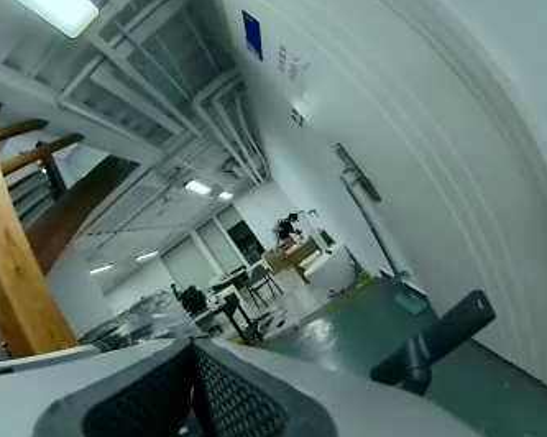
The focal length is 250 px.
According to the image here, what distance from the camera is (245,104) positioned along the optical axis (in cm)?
277.6

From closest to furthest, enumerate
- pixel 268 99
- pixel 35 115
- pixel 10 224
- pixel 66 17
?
pixel 10 224 → pixel 66 17 → pixel 35 115 → pixel 268 99

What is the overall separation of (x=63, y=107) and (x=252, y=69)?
1355 millimetres

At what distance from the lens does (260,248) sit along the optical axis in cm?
475.2

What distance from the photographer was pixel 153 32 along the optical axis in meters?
1.174

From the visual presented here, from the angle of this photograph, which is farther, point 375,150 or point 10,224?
point 375,150

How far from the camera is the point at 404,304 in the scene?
1736 millimetres

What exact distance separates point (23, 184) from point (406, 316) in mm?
4026

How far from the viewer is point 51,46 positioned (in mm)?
905

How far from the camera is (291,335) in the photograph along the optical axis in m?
2.491

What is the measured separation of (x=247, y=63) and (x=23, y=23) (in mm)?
1475

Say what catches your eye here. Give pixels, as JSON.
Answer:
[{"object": "black handle", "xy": [437, 340]}]

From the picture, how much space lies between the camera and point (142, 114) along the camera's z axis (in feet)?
6.879

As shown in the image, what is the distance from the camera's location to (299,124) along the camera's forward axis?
1696 mm

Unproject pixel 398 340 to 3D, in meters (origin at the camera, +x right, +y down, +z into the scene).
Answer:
(0.781, 0.719, 1.436)

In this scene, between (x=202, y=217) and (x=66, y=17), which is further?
(x=202, y=217)

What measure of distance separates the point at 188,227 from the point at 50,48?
3846 millimetres

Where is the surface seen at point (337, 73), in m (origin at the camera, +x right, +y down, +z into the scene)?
(0.246, -0.501, 0.826)
